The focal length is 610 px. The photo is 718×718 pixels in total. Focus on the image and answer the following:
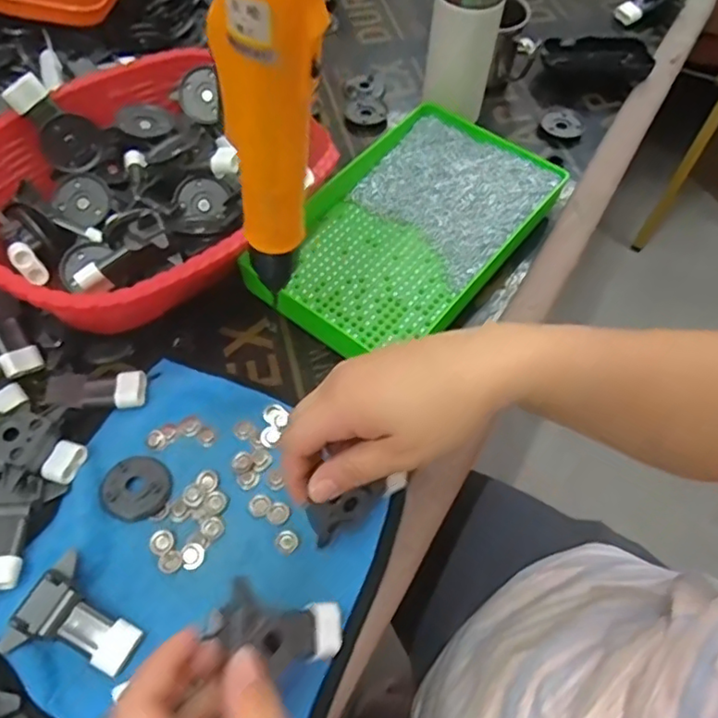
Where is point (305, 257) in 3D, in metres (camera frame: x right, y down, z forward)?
(-0.042, -0.080, 0.478)

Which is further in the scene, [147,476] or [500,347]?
[147,476]

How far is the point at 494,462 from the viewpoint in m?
0.628

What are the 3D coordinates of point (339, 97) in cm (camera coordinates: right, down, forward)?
(-2.0, -25.9, 60.0)

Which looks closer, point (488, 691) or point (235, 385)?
point (488, 691)

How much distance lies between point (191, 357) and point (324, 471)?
0.559 feet

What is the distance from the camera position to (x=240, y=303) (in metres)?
0.468

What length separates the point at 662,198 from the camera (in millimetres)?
1533

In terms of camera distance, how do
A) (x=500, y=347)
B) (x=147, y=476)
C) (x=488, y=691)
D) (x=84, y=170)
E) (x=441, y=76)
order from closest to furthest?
(x=500, y=347)
(x=488, y=691)
(x=147, y=476)
(x=84, y=170)
(x=441, y=76)

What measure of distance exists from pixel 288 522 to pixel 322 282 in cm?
18.4

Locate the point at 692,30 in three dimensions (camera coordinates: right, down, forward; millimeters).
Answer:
(385, -378, 698)

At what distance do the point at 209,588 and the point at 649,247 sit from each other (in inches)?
62.02

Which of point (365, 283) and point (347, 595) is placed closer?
point (347, 595)

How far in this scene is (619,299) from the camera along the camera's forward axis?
1650 millimetres

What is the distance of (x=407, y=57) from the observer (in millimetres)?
640

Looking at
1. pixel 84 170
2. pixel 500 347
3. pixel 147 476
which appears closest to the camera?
pixel 500 347

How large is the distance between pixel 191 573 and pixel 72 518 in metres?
0.081

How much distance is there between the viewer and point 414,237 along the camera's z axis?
1.597 ft

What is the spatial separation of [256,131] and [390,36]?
1.594ft

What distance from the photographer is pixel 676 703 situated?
239mm

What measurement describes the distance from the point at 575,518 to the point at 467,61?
43.3cm

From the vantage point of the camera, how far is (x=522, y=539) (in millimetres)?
595

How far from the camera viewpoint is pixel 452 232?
0.485 metres
